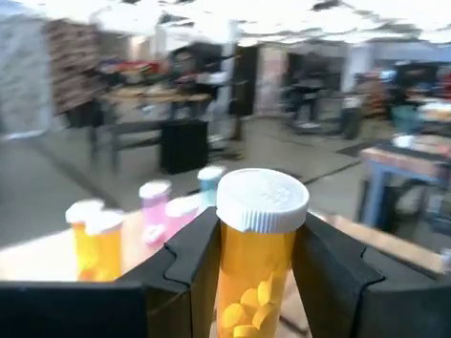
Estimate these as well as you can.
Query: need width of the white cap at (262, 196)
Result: About 0.026 m, judging by the image.
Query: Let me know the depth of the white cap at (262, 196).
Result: Looks like 0.088 m.
